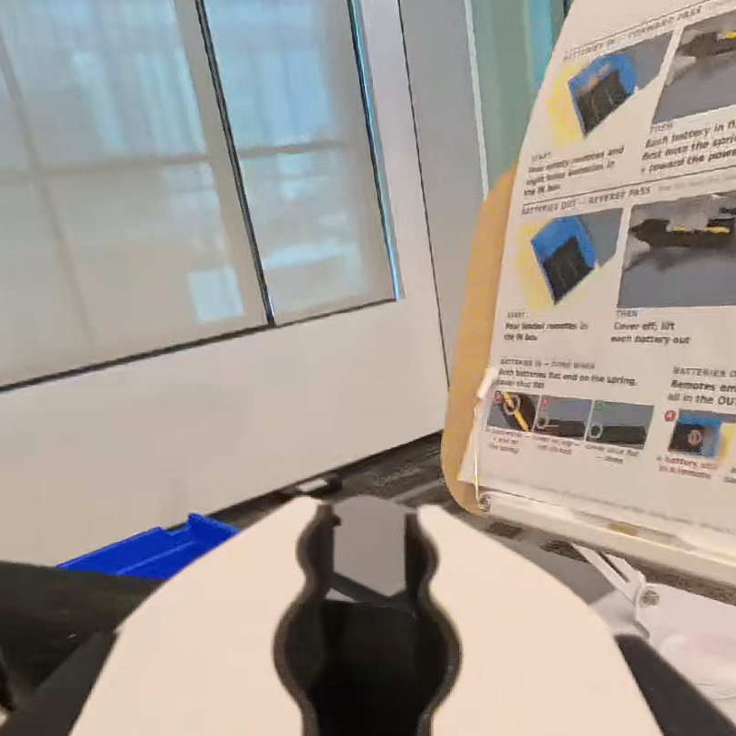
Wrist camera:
Looking at this photo, what's the depth of point (112, 451)? A rough figure will do. Use a full sentence.
Answer:
The distance between the camera and point (112, 451) comes out to 10 ft.
distance from camera to point (131, 438)? A rough figure will do. Use a full sentence.
Answer:
Point (131, 438) has a depth from the camera of 10 ft.
Find the depth of point (402, 403). A rough figure will do. Use a full sentence.
Answer:
In camera coordinates, point (402, 403) has a depth of 13 ft.
Which one's further back, point (371, 538) or point (708, 396)? Use a full sentence.
Answer:
When point (371, 538) and point (708, 396) are compared by camera distance, the farther is point (371, 538).
